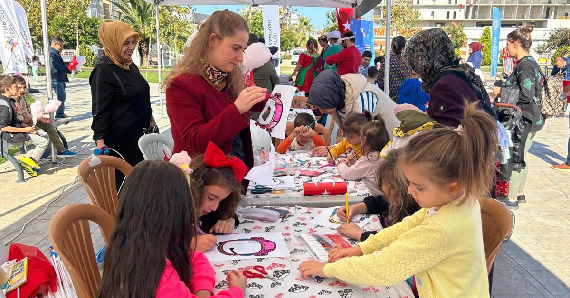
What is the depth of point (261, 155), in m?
2.39
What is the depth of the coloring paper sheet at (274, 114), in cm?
182.6
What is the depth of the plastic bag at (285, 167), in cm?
268.2
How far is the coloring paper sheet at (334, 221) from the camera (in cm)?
184.4
